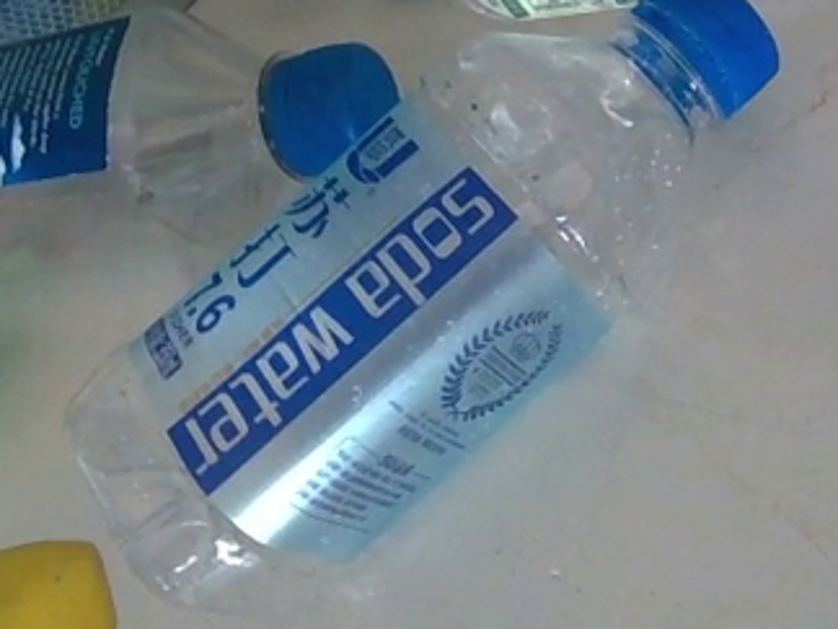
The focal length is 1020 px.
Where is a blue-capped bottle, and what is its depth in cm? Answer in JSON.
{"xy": [464, 254], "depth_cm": 18.5}
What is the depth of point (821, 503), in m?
0.203
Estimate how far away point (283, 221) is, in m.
0.201
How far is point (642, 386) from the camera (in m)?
0.224
